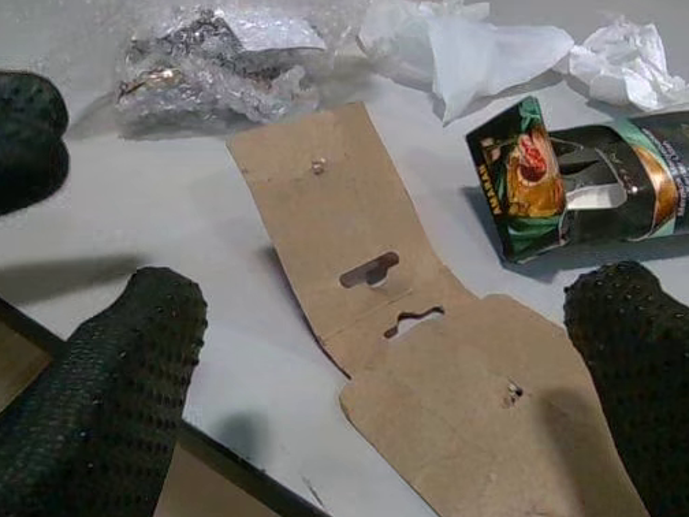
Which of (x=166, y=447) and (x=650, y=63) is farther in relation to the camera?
(x=650, y=63)

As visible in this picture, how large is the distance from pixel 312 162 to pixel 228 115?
0.309ft

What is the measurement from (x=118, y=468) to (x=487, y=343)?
103mm

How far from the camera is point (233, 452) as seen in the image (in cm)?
12.8

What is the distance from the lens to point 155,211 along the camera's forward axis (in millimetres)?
201

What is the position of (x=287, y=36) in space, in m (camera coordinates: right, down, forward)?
(-0.026, -0.100, 0.243)

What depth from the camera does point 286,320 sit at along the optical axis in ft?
0.525

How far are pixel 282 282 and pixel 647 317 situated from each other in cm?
11.4

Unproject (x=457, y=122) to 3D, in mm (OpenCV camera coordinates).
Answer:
(53, -64, 254)

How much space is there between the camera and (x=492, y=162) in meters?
0.180

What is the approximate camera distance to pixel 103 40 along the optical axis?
0.879 ft

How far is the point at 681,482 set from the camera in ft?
0.232

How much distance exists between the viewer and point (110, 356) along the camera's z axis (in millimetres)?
66

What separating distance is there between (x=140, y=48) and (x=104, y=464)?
229 millimetres

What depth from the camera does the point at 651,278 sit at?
0.086m

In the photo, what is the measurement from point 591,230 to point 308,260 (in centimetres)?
8.6

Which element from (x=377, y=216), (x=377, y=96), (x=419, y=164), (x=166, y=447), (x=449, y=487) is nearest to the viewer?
(x=166, y=447)

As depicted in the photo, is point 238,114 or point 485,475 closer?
point 485,475

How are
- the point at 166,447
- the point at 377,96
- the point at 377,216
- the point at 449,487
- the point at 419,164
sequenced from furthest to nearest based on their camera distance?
the point at 377,96 → the point at 419,164 → the point at 377,216 → the point at 449,487 → the point at 166,447

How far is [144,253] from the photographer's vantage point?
0.602 ft

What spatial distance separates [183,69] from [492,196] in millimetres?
142

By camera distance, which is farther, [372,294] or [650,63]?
[650,63]

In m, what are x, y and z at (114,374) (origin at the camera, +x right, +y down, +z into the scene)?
(-0.027, 0.014, 0.065)
